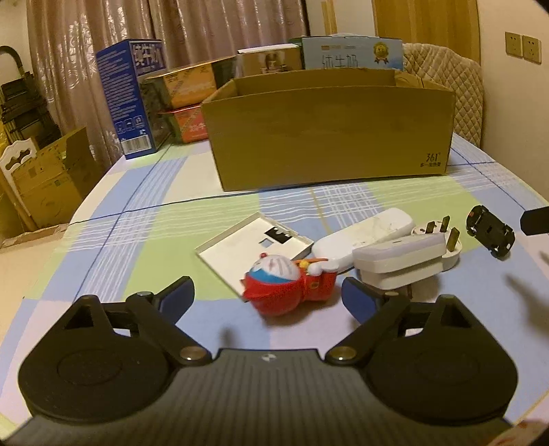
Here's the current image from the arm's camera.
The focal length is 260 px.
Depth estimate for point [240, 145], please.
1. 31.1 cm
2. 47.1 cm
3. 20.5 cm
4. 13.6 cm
1
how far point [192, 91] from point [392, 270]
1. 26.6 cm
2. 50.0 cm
2
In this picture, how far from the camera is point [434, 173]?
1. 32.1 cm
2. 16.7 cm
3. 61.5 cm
1
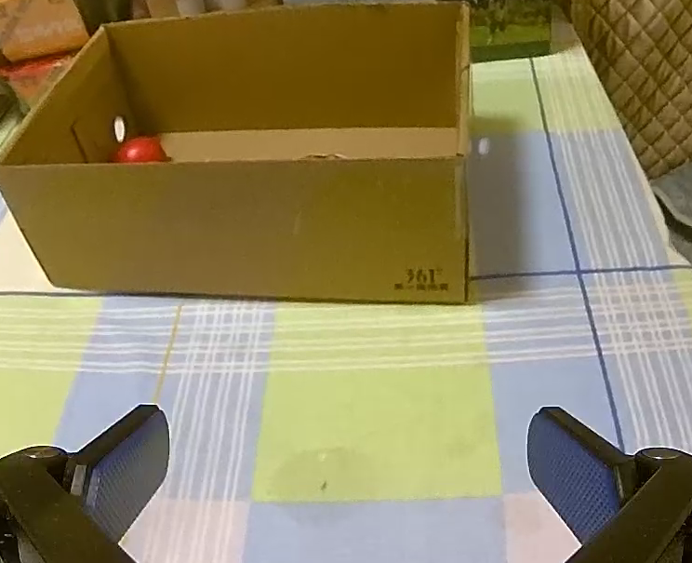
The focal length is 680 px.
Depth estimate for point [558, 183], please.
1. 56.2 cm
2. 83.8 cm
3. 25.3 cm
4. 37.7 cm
1
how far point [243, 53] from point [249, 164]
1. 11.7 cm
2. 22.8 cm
2
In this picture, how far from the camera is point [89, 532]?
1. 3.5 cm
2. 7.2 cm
2
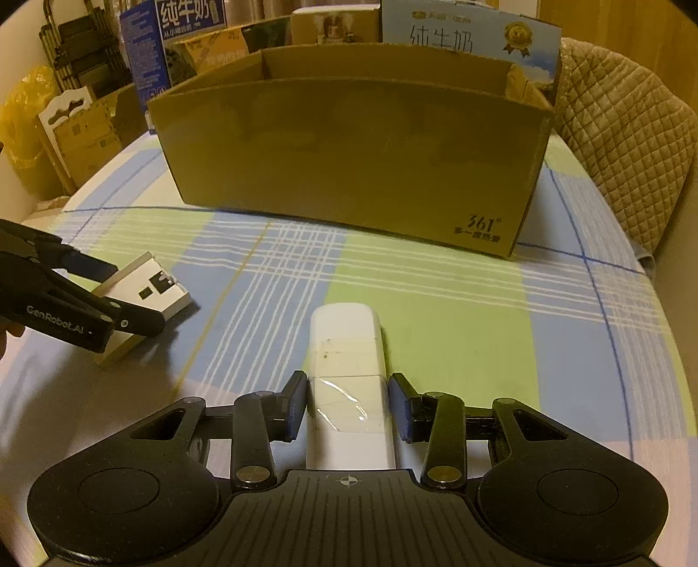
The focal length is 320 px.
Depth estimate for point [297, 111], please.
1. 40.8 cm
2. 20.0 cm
2
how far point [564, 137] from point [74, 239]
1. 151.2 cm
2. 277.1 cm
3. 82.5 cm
3
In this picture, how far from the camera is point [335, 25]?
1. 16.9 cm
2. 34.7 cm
2
